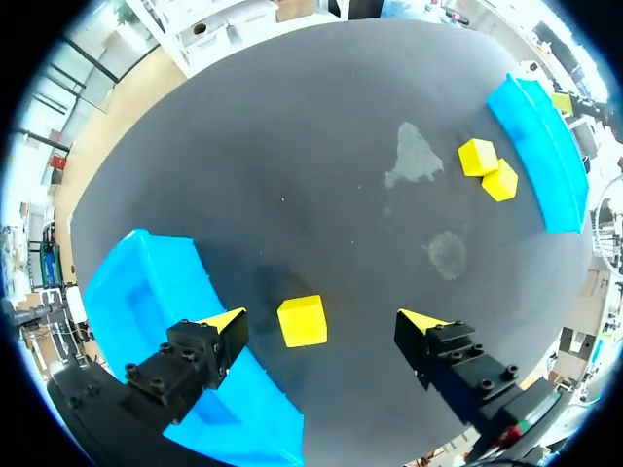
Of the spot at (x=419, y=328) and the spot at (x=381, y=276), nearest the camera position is the spot at (x=419, y=328).
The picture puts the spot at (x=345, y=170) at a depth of 168 mm.
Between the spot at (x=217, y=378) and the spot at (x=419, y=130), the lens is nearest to the spot at (x=217, y=378).
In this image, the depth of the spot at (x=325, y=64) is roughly 173 mm.
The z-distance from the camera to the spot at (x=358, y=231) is 165 mm.
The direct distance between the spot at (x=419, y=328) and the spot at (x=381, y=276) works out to 80 mm.
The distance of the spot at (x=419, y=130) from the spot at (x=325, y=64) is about 131 mm.
